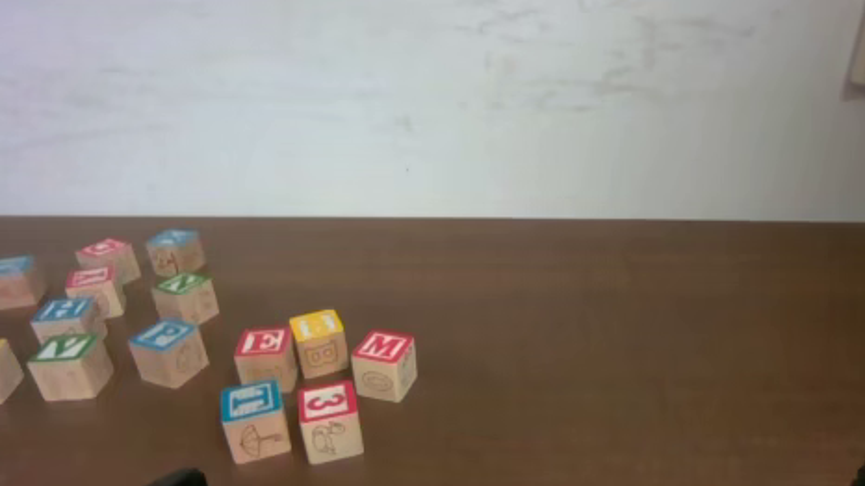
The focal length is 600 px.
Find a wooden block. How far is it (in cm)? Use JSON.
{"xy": [387, 353], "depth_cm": 36.9}
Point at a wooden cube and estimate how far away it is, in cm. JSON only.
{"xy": [167, 349], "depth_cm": 37.3}
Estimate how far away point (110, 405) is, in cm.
37.1
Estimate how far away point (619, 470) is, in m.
0.327
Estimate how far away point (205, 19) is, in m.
0.537
